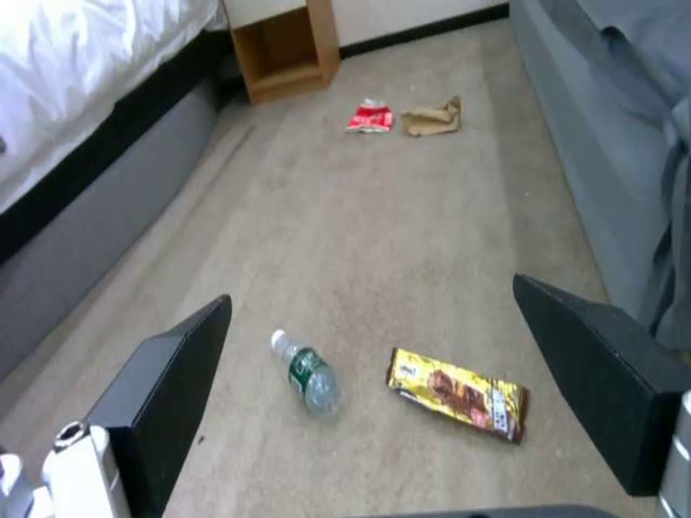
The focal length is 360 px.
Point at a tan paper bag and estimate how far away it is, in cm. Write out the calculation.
Position in the image: (432, 118)
Endpoints: (404, 129), (461, 111)
Size in pixels = √((461 - 404)² + (129 - 111)²) = 60 px
True size ≈ 17.4 cm
Distance = focal length · true size / size in pixels = 360 · 17.4 / 60 = 104.4 cm
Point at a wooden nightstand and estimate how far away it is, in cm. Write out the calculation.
Position in the image: (286, 51)
Endpoints: (235, 52), (337, 34)
Size in pixels = √((337 - 235)² + (52 - 34)²) = 104 px
True size ≈ 49.7 cm
Distance = focal length · true size / size in pixels = 360 · 49.7 / 104 = 172.0 cm
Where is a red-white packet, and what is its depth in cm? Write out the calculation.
Position in the image: (370, 118)
Endpoints: (354, 115), (393, 115)
Size in pixels = 393 - 354 = 39 px
True size ≈ 14.2 cm
Distance = focal length · true size / size in pixels = 360 · 14.2 / 39 = 131.1 cm
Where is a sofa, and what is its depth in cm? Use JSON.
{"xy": [619, 122], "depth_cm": 43.9}
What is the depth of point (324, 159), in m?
1.169
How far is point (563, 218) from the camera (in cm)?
72.5
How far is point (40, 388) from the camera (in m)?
0.801
